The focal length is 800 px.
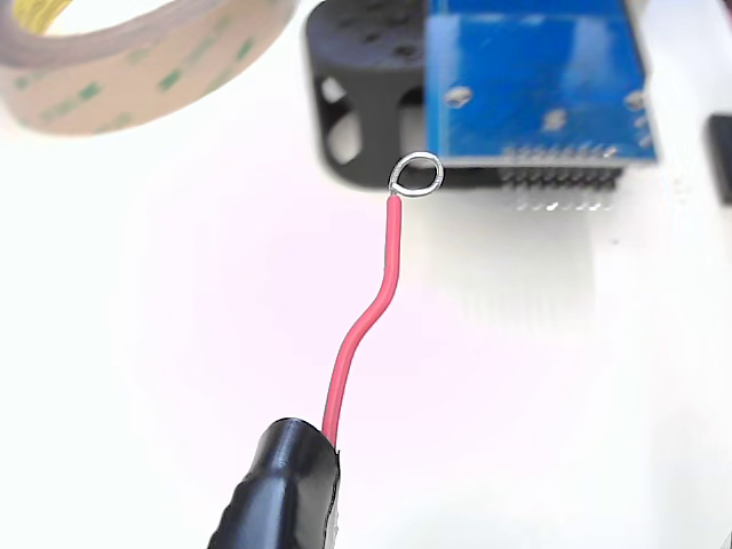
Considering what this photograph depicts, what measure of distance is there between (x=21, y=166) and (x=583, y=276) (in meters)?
0.32

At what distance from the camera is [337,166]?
14.77 inches

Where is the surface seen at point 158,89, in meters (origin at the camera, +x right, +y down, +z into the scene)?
(-0.126, -0.104, 0.407)

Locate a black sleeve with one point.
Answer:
[280, 492]

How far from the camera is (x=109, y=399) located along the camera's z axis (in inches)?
12.71

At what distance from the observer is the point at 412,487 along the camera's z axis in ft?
0.96

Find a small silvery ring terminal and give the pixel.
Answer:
(414,175)

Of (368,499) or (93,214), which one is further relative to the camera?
(93,214)

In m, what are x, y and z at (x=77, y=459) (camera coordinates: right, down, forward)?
(-0.134, 0.079, 0.307)

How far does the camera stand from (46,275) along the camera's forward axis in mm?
365

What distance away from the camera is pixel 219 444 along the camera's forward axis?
1.011ft

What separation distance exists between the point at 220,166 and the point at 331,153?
60mm

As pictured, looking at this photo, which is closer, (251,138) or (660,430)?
(660,430)

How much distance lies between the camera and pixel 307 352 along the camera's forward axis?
0.33 m

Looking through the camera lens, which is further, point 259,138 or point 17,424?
point 259,138

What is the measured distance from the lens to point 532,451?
0.972 ft

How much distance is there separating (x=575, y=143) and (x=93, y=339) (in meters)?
0.23

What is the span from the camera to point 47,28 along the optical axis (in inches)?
19.33
